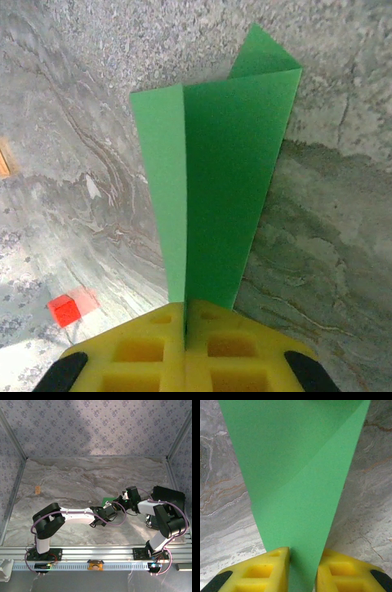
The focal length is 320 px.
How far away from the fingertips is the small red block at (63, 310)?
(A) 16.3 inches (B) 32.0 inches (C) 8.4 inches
(A) 16.3 inches
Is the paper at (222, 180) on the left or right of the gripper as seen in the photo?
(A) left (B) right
(B) right
